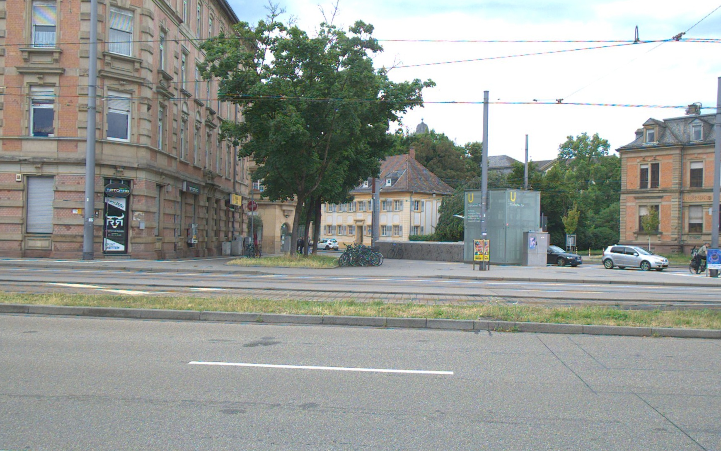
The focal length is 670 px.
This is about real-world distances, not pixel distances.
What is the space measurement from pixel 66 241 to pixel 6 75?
23.8 feet

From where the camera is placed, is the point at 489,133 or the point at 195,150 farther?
the point at 195,150

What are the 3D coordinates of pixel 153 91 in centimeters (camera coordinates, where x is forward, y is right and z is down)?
(3095, -956, -586)

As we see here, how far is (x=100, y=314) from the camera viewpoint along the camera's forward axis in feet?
36.1

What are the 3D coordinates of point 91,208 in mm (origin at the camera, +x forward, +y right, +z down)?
(27647, -11051, -688)

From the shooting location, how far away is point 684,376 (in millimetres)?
7094

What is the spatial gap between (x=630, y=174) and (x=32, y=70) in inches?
2338

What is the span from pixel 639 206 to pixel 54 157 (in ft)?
193

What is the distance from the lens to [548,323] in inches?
394

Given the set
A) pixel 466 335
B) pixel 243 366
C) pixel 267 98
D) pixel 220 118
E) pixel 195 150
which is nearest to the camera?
pixel 243 366

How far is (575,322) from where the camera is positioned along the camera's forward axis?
33.9ft

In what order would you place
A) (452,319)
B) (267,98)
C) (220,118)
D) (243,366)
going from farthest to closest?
(220,118) → (267,98) → (452,319) → (243,366)

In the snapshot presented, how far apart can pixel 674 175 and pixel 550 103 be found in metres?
52.6

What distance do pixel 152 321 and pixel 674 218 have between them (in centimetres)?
6575

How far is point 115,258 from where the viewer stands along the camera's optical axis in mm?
29139

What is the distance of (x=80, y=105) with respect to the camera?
28.6 m

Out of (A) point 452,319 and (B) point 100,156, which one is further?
(B) point 100,156

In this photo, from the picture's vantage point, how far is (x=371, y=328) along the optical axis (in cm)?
999

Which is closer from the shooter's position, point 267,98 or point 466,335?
point 466,335

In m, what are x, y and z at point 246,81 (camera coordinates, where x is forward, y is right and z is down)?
(28.79, -4.90, -5.89)

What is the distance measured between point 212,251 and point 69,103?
605 inches

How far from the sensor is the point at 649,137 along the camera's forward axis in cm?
6960

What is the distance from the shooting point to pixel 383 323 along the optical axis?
1029 centimetres
